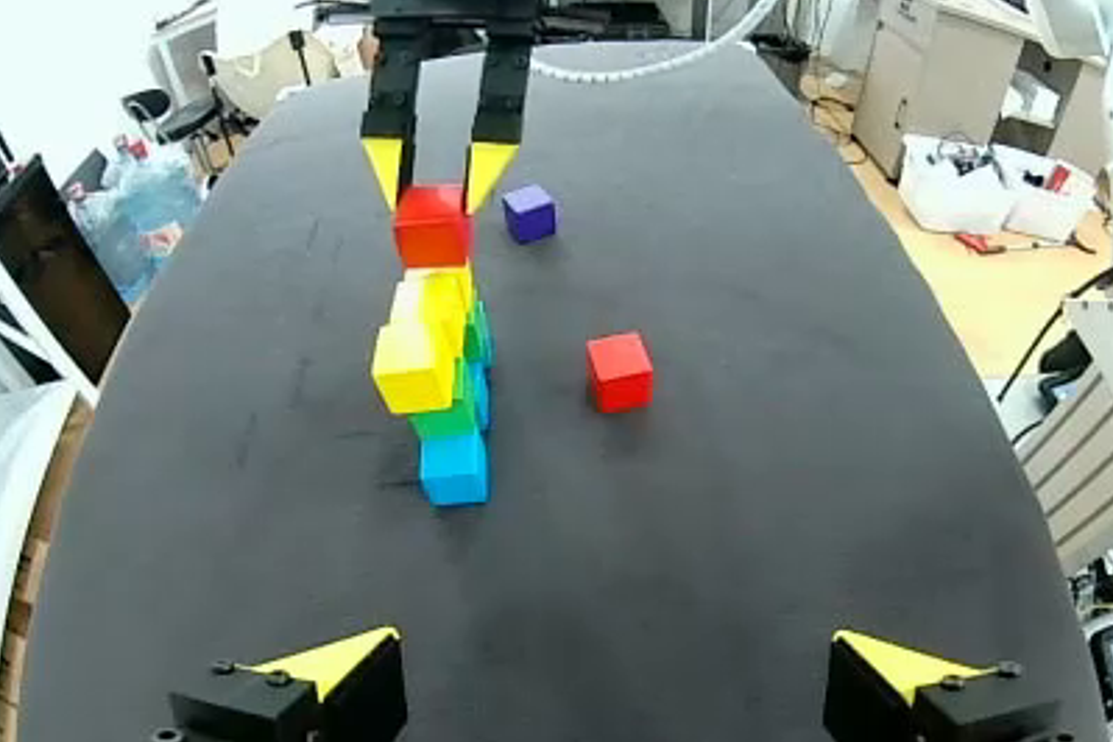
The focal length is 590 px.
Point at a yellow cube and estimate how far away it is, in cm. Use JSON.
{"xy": [414, 377], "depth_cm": 25.2}
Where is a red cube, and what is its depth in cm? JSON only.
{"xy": [620, 364], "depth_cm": 32.6}
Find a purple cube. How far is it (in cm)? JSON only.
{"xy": [525, 205], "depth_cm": 41.3}
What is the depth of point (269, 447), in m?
0.330
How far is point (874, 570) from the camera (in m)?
0.286
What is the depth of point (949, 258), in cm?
166.6
